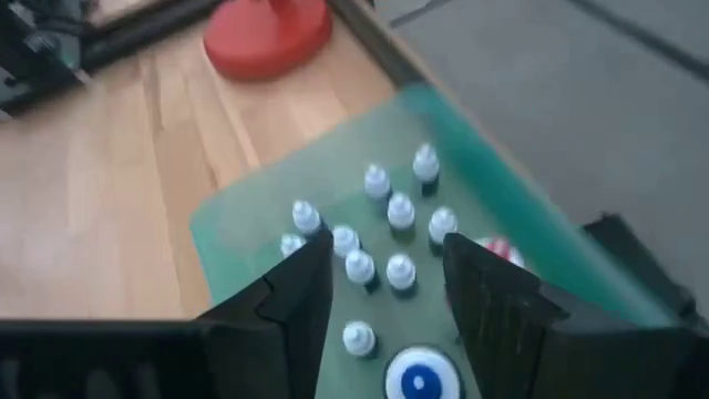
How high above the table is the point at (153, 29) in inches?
0.6 inches
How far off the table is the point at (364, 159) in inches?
1.1 inches
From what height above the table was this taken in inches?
9.7 inches
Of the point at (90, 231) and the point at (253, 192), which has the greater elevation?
the point at (253, 192)
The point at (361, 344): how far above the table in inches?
1.5 inches
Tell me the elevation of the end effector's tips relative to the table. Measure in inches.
5.6 inches
